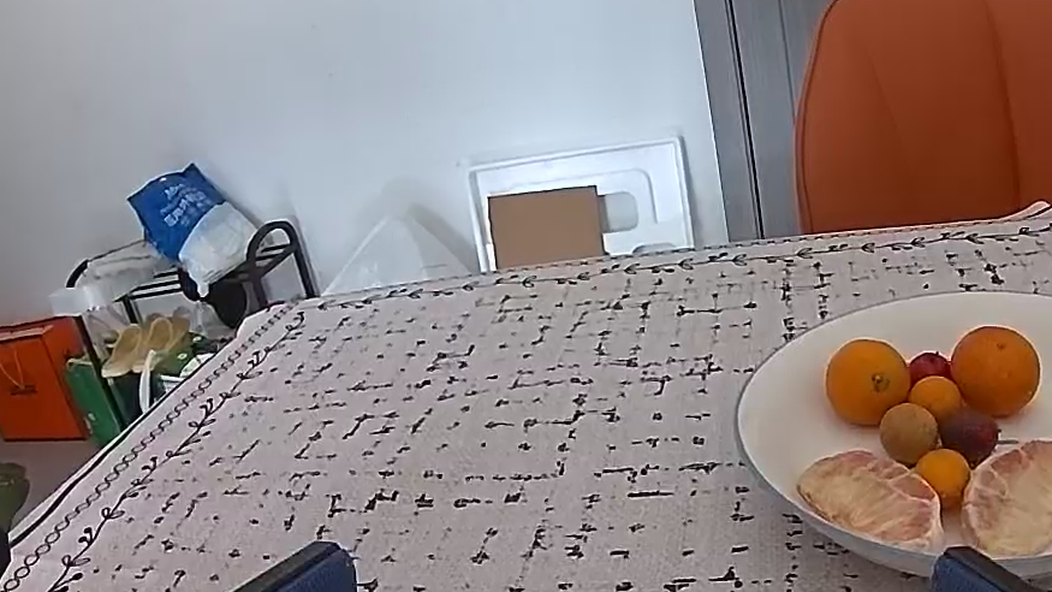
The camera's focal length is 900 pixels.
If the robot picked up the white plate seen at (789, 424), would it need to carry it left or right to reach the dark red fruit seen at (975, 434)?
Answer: Right
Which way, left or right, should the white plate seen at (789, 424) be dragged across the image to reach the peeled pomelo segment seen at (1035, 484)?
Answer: Right
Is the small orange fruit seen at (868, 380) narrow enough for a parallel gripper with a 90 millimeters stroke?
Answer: Yes
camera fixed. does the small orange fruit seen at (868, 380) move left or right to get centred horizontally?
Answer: Left
